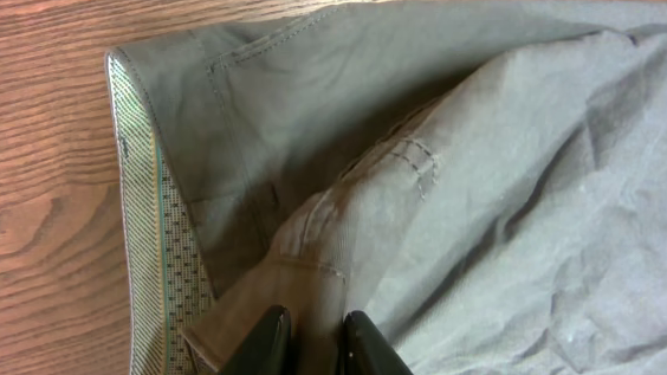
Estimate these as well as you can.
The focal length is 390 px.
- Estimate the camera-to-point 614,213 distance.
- 23.5 centimeters
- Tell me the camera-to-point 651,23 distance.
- 21.6 centimeters
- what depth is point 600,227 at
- 23.4 centimeters
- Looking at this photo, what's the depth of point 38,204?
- 19.9 centimeters
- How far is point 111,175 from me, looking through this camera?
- 20.2 centimeters
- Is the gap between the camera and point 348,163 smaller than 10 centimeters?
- no
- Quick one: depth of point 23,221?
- 20.0 centimeters
